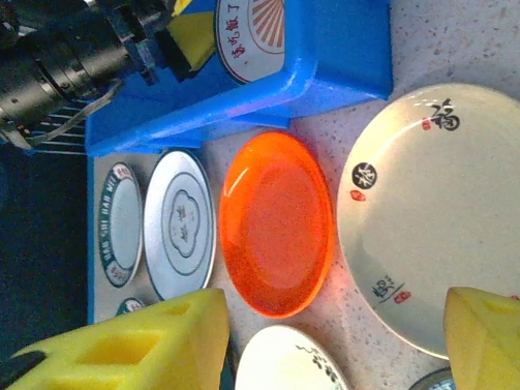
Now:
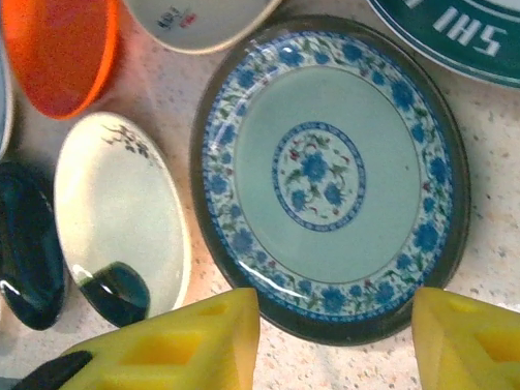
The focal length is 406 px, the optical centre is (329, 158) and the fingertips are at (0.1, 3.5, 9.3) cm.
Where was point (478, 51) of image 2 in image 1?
out of view
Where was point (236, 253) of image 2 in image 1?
out of view
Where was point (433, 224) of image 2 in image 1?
out of view
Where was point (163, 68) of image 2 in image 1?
[364, 312]
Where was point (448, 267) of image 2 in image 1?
out of view
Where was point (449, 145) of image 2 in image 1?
out of view
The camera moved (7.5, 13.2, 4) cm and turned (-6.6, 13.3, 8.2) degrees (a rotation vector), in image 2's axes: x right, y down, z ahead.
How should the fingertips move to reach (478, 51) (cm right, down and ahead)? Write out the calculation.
In image 1: out of view, so can't triangulate
Estimated depth ≈ 14.2 cm
Right of the camera = (x - centre x) * depth / focal length = (478 - 329) * 14.2 / 406 = 5.2 cm
Down from the camera = (y - centre y) * depth / focal length = (51 - 158) * 14.2 / 406 = -3.7 cm
Offset = (right, down, depth) - fingertips = (5.2, -3.7, 14.2) - (0.1, 3.5, 9.3) = (5.1, -7.2, 4.9) cm
Between the fingers? no
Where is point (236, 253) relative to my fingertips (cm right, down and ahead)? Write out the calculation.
In image 1: out of view, so can't triangulate
Estimated depth ≈ 22.3 cm
Right of the camera = (x - centre x) * depth / focal length = (236 - 329) * 22.3 / 406 = -5.1 cm
Down from the camera = (y - centre y) * depth / focal length = (253 - 158) * 22.3 / 406 = 5.2 cm
Offset = (right, down, depth) - fingertips = (-5.1, 5.2, 22.3) - (0.1, 3.5, 9.3) = (-5.2, 1.7, 13.0) cm
Between the fingers? no
